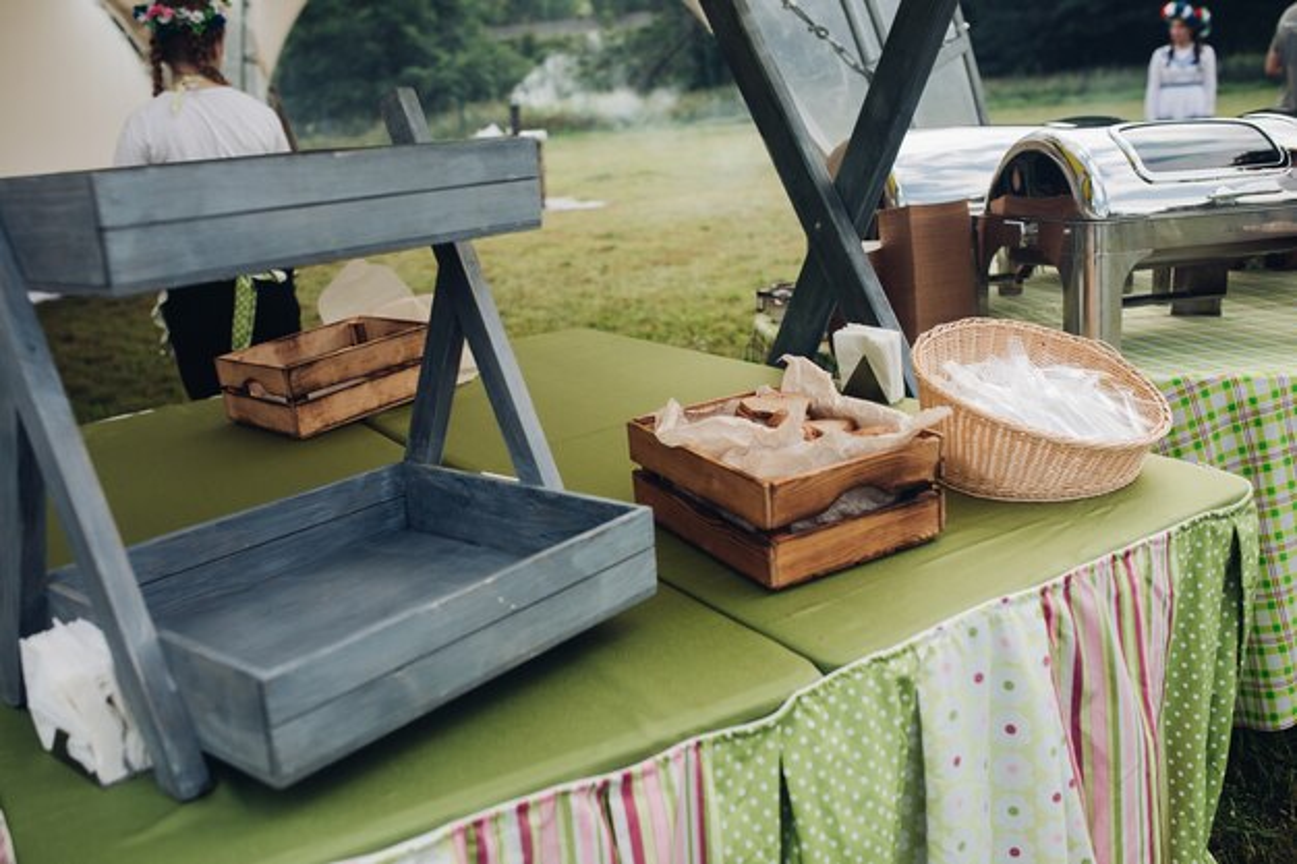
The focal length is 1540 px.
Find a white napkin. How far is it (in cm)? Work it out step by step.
Location: (81, 701)
Opposite edges: (44, 632), (123, 778)
Size in pixels = √((123 - 44)² + (778 - 632)²) = 166 px
Real size ≈ 14.3 cm
Depth = focal length × real size / size in pixels = 1540 × 14.3 / 166 = 132.7 cm
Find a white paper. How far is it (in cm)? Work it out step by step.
Location: (788, 434)
Opposite edges: (657, 436), (947, 415)
Size in pixels = √((947 - 657)² + (436 - 415)²) = 291 px
Real size ≈ 31.5 cm
Depth = focal length × real size / size in pixels = 1540 × 31.5 / 291 = 166.7 cm
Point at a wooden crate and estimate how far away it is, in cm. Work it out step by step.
Location: (371, 603)
Opposite edges: (52, 612), (649, 541)
Size in pixels = √((649 - 52)² + (612 - 541)²) = 601 px
Real size ≈ 57.1 cm
Depth = focal length × real size / size in pixels = 1540 × 57.1 / 601 = 146.3 cm
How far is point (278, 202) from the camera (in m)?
1.315
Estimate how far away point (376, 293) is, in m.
2.612
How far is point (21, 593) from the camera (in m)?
1.433
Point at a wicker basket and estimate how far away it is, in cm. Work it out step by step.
Location: (1018, 444)
Opposite edges: (914, 369), (1142, 463)
Size in pixels = √((1142 - 914)² + (463 - 369)²) = 247 px
Real size ≈ 28.6 cm
Depth = focal length × real size / size in pixels = 1540 × 28.6 / 247 = 178.3 cm
